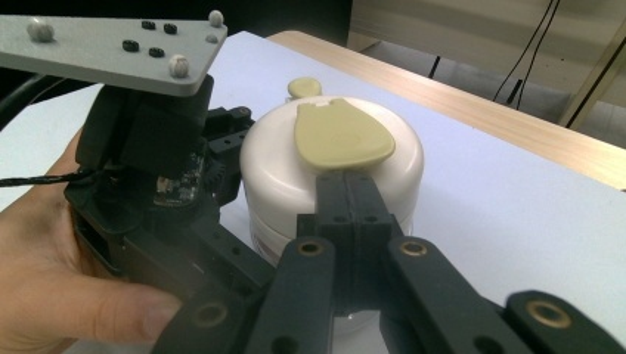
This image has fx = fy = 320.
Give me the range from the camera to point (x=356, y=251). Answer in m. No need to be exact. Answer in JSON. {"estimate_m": 0.08}
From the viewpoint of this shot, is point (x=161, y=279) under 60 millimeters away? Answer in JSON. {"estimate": false}
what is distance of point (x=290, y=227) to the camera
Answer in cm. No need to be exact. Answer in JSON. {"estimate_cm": 10}
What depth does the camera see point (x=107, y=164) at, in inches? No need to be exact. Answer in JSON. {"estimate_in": 5}
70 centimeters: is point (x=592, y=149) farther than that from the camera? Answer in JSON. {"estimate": false}
